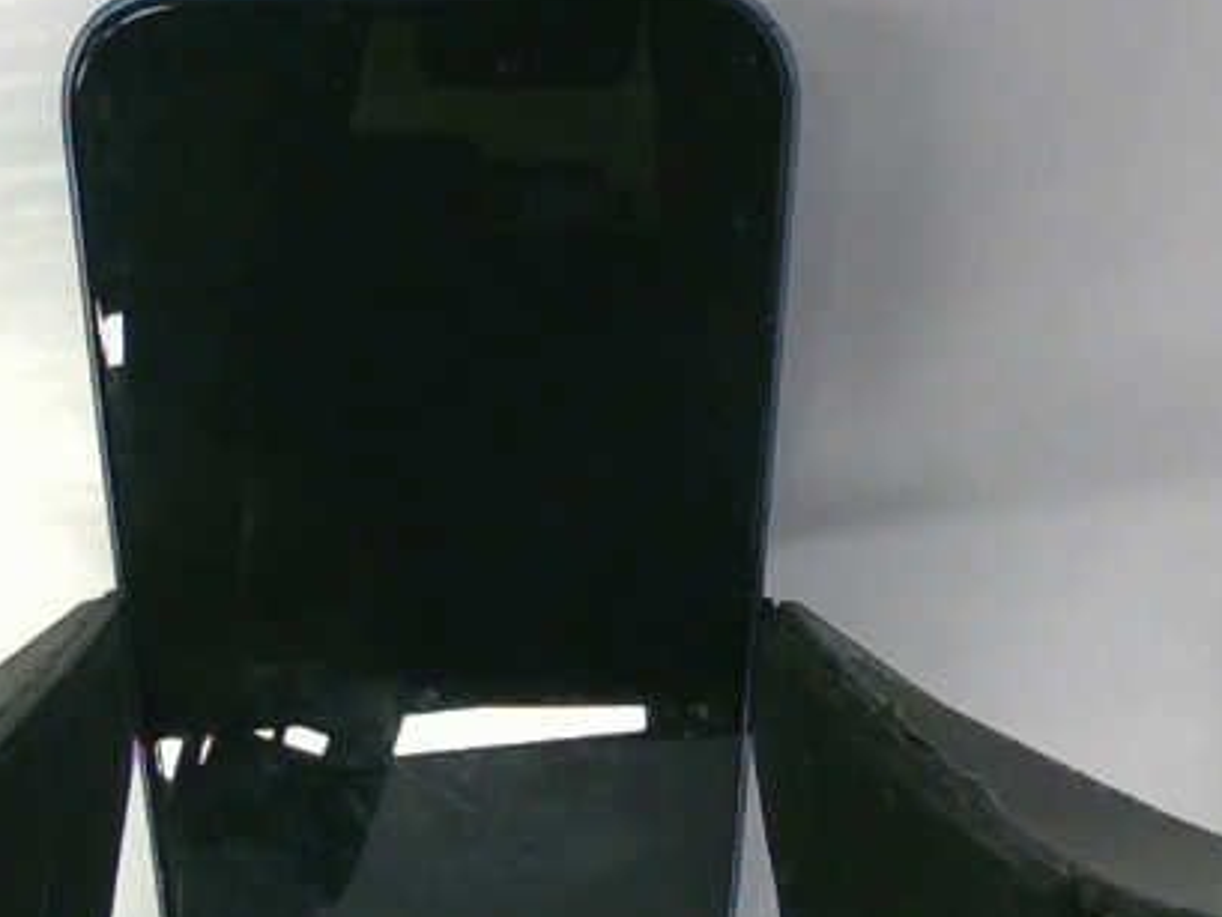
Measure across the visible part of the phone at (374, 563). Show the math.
Physical size ~ 6.9 cm
Endpoints: (118, 563), (760, 563)
Size in pixels = 760 - 118 = 642 px
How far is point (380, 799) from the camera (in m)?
0.150
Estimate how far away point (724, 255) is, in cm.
12.6
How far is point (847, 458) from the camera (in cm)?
15.9
